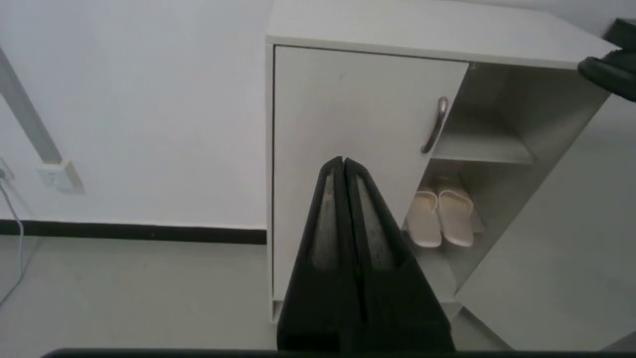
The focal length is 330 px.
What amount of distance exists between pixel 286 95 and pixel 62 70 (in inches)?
15.91

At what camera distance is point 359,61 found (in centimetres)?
26.9

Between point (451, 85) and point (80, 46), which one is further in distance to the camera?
point (80, 46)

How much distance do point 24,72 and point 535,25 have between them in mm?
682

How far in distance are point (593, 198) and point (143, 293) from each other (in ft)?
2.457

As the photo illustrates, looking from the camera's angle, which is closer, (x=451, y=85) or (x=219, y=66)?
(x=451, y=85)

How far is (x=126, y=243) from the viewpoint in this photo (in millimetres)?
720

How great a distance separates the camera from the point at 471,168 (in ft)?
1.939

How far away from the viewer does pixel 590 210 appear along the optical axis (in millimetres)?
379

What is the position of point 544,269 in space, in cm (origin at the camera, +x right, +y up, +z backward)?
(31.6, -12.4, -44.9)

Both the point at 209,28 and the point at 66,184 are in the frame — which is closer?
the point at 209,28

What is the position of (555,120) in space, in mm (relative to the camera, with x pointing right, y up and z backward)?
(296, 74, -402)

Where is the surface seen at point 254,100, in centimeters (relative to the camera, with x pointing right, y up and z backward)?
(-9.7, 12.5, -51.3)

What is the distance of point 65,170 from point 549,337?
843 millimetres

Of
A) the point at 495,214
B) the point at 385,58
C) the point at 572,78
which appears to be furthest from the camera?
the point at 495,214

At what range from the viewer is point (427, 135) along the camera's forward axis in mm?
329

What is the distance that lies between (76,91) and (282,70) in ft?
1.354

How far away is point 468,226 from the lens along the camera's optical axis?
1.719ft

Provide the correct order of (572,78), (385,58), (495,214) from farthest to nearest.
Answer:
(495,214)
(572,78)
(385,58)

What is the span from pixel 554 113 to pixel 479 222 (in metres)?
0.208

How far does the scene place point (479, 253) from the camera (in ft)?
1.788

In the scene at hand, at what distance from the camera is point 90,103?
511 mm

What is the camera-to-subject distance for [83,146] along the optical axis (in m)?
0.564
